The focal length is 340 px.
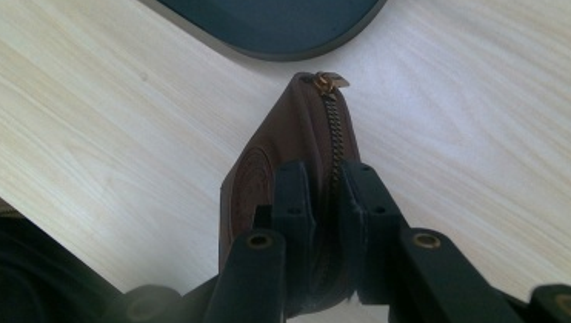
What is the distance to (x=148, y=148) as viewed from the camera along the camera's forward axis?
0.815 ft

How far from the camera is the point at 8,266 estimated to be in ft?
1.019

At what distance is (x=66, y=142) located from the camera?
0.259 m

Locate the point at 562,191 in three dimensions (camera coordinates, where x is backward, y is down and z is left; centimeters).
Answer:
(-20.8, 1.9, -17.7)

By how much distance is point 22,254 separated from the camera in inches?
12.24

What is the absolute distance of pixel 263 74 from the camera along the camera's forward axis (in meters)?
0.229

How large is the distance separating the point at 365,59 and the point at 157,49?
14.5 cm

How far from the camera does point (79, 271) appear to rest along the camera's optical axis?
29.5 cm

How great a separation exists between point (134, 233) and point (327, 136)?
0.190 meters

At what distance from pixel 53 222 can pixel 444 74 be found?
12.20 inches

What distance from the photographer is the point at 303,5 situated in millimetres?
219

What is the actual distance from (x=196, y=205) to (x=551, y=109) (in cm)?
24.4

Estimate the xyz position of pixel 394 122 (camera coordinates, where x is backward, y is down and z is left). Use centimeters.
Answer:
(-22.0, -2.6, -7.2)

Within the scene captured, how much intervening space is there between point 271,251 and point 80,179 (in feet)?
0.810

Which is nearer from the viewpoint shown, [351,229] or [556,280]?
[351,229]

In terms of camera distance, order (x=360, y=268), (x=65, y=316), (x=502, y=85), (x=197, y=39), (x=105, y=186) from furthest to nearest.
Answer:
1. (x=65, y=316)
2. (x=105, y=186)
3. (x=197, y=39)
4. (x=502, y=85)
5. (x=360, y=268)

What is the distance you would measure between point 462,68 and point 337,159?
5.28 inches

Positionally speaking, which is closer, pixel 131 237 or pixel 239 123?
pixel 239 123

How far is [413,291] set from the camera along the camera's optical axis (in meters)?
0.062

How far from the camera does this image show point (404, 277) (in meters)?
0.067

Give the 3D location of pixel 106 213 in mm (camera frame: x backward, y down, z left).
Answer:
(-260, 40, 138)

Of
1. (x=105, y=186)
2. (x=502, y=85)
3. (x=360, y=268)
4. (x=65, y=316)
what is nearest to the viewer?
(x=360, y=268)

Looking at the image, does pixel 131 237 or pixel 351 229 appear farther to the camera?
pixel 131 237
